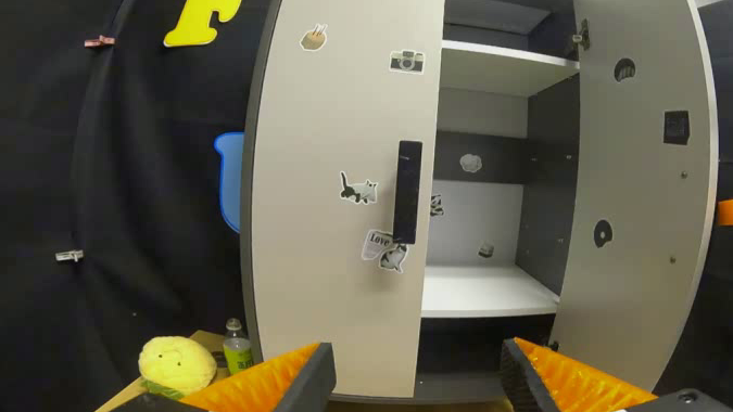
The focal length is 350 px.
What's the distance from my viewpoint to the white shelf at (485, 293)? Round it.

58 cm

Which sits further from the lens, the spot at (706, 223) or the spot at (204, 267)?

the spot at (204, 267)

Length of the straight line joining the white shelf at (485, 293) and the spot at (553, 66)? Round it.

47 cm

